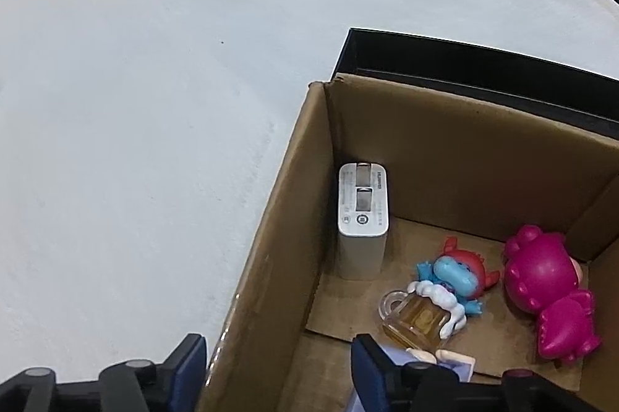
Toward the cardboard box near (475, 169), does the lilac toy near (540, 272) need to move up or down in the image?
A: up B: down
A
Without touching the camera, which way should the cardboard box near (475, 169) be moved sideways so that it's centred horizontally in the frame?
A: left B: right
A
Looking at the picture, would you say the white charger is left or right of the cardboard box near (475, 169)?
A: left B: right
A
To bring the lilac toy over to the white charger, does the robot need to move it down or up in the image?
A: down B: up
B
